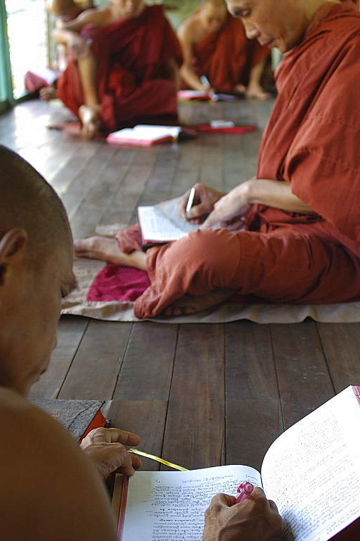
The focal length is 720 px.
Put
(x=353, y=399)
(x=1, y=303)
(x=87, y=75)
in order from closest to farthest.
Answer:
(x=1, y=303) < (x=353, y=399) < (x=87, y=75)

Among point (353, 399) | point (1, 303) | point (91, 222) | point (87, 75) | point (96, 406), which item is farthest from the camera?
point (87, 75)

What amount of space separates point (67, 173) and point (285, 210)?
2.05m

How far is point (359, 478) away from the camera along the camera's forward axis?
1.02 metres

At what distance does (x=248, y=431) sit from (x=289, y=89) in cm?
120

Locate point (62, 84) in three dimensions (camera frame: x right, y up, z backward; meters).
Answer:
(-0.87, 1.37, -5.36)

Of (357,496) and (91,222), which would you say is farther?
(91,222)

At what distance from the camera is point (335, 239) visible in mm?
2252

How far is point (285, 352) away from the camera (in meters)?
2.01

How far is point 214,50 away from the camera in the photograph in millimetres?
7254

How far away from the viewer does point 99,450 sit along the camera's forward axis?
1.26m

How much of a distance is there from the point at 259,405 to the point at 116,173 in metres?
2.58

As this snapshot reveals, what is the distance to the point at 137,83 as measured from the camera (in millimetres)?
5524

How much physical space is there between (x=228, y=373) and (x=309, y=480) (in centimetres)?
78

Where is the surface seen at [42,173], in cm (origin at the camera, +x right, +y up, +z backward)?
(-78, 55, -409)

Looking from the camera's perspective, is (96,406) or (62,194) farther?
(62,194)

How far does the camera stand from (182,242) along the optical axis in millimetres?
2254

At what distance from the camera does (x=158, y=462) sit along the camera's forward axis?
1.50m

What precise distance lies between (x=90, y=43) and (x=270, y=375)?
3971 millimetres

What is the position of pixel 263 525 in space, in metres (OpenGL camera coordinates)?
(0.13, -0.38, -1.08)

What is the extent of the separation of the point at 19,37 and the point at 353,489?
726 cm

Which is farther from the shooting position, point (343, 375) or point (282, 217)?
point (282, 217)

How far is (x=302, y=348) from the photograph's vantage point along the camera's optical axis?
2.02m
